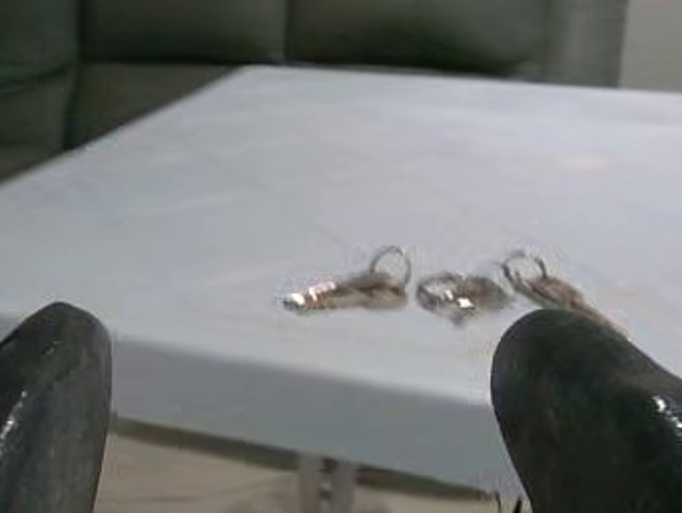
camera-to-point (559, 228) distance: 49.1 cm.
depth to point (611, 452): 7.6 cm.
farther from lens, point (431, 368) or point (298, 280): Point (298, 280).
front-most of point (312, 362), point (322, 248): Point (312, 362).
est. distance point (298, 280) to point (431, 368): 9.7 cm.
